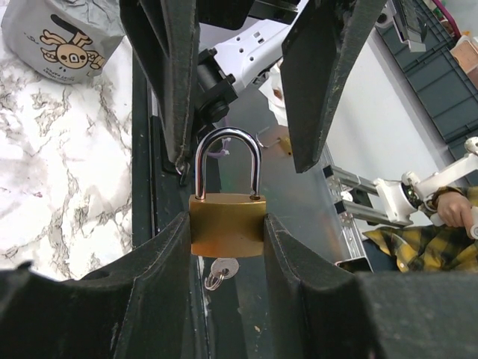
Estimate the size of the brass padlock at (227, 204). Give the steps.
True size ≈ 6.3 cm
Endpoints: (227, 128), (227, 257)
Apparent size = 257 - 128 = 129 px
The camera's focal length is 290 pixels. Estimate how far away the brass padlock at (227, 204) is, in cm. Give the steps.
Distance = focal length · true size / apparent size = 290 · 6.3 / 129 = 14.2 cm
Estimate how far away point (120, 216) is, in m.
0.381
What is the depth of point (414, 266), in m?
0.890
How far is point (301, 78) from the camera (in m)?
0.138
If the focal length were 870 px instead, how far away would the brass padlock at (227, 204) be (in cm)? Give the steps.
Distance = focal length · true size / apparent size = 870 · 6.3 / 129 = 42.5 cm
